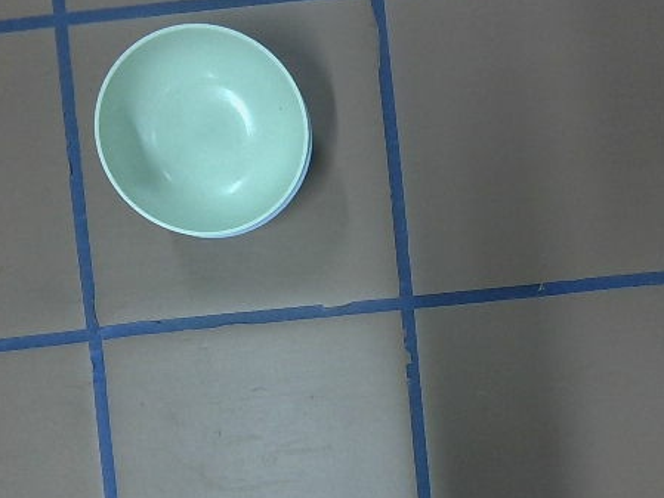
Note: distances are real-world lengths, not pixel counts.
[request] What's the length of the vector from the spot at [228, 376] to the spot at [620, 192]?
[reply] 32.9 centimeters
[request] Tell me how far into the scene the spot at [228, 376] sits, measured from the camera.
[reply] 52.9 centimeters
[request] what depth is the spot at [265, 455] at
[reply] 52.4 centimeters
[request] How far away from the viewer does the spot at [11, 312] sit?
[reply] 54.3 centimeters
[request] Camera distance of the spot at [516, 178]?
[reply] 51.5 centimeters
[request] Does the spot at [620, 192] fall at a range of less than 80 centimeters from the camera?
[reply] yep
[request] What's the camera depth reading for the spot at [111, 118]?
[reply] 48.1 centimeters
